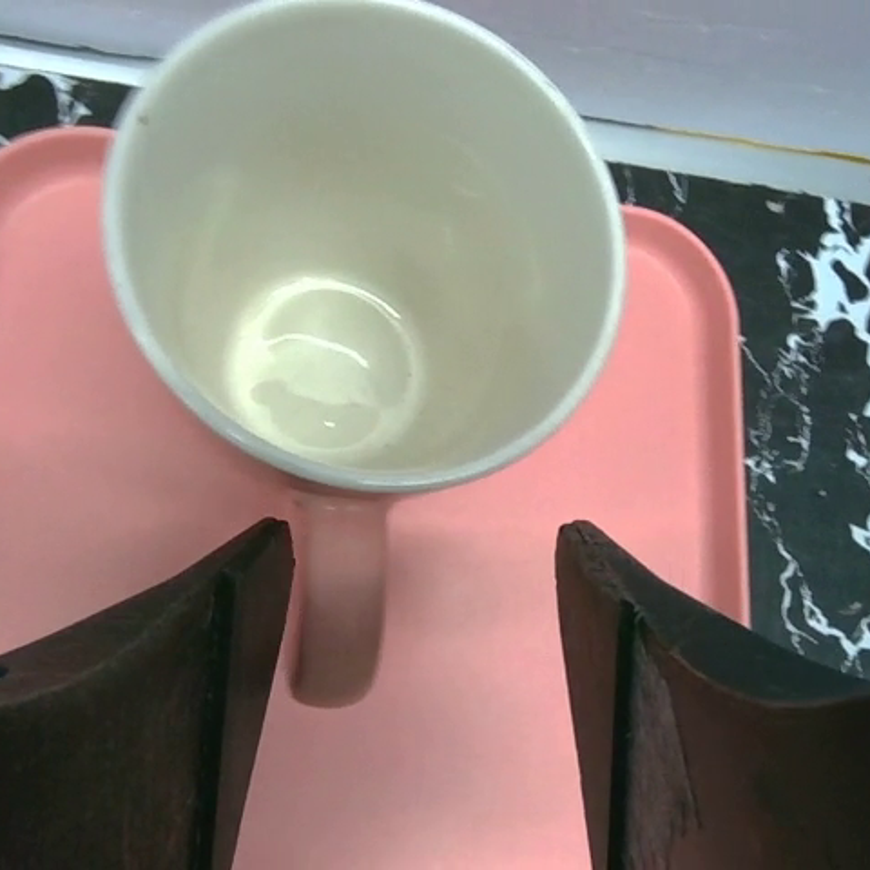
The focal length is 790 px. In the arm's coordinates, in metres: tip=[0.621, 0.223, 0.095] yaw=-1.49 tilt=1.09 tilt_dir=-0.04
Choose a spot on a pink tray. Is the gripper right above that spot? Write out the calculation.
Pink tray: pixel (55, 544)
Going straight down, the gripper lands at: (374, 557)
Error right in the image ≈ -0.080 m
Error up in the image ≈ 0.002 m
Image right, in the arm's axes = (cos(yaw), sin(yaw)) = (cos(-1.49), sin(-1.49)) = (0.081, -0.997)
Image up, in the arm's axes = (-sin(yaw), cos(yaw)) = (0.997, 0.081)
Move = error right · image right + error up · image up = -0.080 · (0.081, -0.997) + 0.002 · (0.997, 0.081) = (-0.004, 0.080) m
Goal = tip + move = (0.621, 0.223) + (-0.004, 0.080) = (0.617, 0.303) m
Length of the move = √((-0.004)² + 0.080²) = 0.080 m
Lined up (within 0.02 m)? 0.080 ≥ 0.02, so no
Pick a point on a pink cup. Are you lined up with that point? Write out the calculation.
Pink cup: pixel (361, 254)
Going straight down, the gripper lands at: (374, 557)
Error right in the image ≈ -0.009 m
Error up in the image ≈ 0.066 m
Image right, in the arm's axes = (cos(yaw), sin(yaw)) = (cos(-1.49), sin(-1.49)) = (0.081, -0.997)
Image up, in the arm's axes = (-sin(yaw), cos(yaw)) = (0.997, 0.081)
Move = error right · image right + error up · image up = -0.009 · (0.081, -0.997) + 0.066 · (0.997, 0.081) = (0.065, 0.014) m
Goal = tip + move = (0.621, 0.223) + (0.065, 0.014) = (0.686, 0.237) m
Length of the move = √(0.065² + 0.014²) = 0.066 m
Lined up (within 0.02 m)? 0.066 ≥ 0.02, so no
